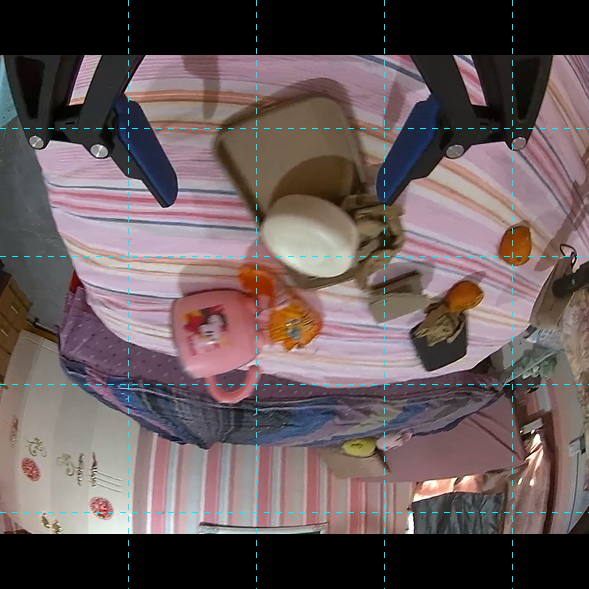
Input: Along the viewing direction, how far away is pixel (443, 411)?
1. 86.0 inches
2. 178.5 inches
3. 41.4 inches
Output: 3
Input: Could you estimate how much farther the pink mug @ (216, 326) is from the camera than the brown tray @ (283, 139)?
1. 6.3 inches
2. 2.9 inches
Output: 2
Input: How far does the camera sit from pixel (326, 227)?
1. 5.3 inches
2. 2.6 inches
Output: 1
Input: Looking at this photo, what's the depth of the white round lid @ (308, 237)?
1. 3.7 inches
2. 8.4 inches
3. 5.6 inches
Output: 3
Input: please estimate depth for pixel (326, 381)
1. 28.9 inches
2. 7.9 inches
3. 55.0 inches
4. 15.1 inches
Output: 4
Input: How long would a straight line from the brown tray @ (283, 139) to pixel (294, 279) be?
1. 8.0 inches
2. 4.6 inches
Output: 2
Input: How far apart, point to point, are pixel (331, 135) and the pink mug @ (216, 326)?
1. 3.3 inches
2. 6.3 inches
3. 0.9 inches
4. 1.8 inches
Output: 2
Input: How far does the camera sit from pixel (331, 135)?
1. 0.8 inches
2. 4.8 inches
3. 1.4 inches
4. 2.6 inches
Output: 2
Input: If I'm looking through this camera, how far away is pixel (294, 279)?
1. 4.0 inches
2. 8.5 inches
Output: 2
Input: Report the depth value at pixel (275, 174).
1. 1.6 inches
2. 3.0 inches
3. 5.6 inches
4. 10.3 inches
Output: 3
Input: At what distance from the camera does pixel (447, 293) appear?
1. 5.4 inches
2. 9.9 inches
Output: 2
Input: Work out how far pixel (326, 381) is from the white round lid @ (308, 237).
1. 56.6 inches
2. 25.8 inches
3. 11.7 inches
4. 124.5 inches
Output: 3
